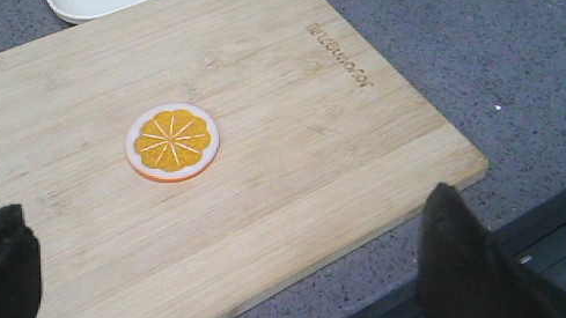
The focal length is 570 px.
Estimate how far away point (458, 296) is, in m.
0.091
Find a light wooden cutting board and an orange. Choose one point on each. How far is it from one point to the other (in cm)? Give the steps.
Light wooden cutting board: at (336, 152), depth ≈ 34.4 cm
Orange: at (174, 138), depth ≈ 34.8 cm
Difference across the image ≈ 9.9 cm
Depth difference = 34.8 - 34.4 = 0.4 cm
Total distance = sqrt(difference across the image^2 + depth difference^2) = sqrt(9.9^2 + 0.4^2) = 9.9 cm
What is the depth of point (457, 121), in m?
0.368
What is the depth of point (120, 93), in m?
0.376
